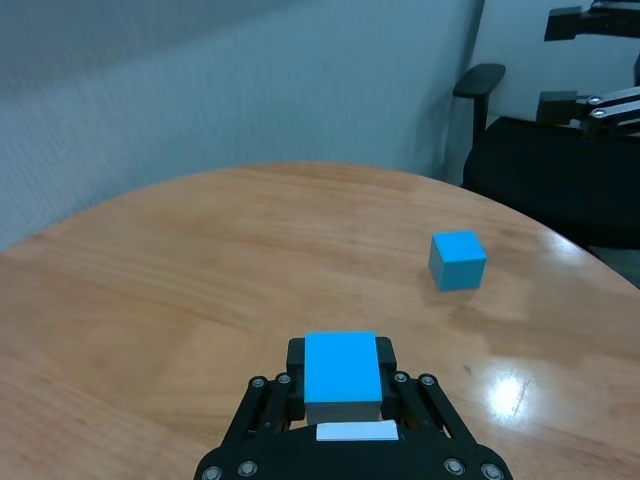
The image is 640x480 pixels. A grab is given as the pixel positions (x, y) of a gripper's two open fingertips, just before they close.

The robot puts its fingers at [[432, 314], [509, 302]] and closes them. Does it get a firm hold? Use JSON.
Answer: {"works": false, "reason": "misses"}

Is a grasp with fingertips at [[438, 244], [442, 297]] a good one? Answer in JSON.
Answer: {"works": true}

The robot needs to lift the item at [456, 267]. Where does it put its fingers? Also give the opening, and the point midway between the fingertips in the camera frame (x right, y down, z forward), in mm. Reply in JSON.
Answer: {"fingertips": [[418, 272], [489, 265]], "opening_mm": 53, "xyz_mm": [103, 18, 290]}

